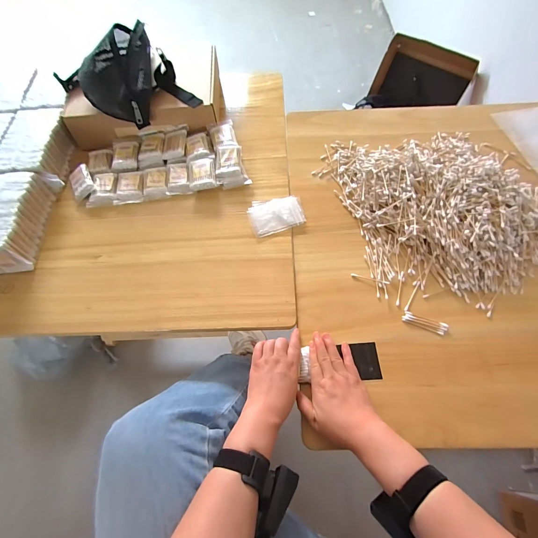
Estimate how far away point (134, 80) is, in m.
0.63
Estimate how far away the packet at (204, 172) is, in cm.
66.5
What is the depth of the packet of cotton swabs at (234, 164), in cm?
67.6
